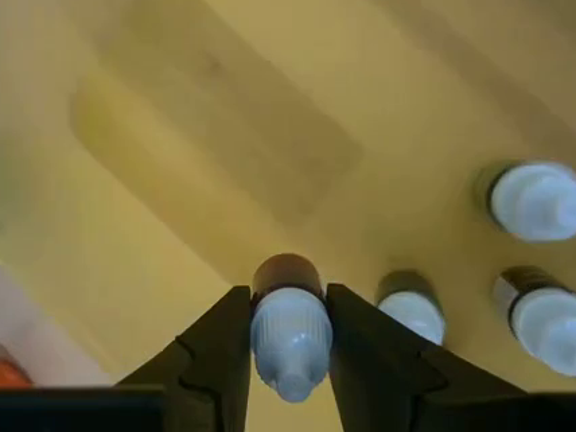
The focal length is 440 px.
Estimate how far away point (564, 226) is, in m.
0.092
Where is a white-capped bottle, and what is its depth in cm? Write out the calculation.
Location: (561, 333)
Opposite edges: (531, 355), (574, 292)
Size in the image = sqrt((574 - 531)**2 + (355 - 292)**2) = 76 px
True size ~ 1.8 cm
Distance = focal length * true size / size in the image = 440 * 1.8 / 76 = 10.4 cm
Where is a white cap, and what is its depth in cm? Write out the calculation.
Location: (292, 329)
Opposite edges: (291, 288), (291, 401)
Size in the image = 401 - 288 = 113 px
True size ~ 2.2 cm
Distance = focal length * true size / size in the image = 440 * 2.2 / 113 = 8.6 cm
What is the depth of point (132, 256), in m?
0.175
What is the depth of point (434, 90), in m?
0.133
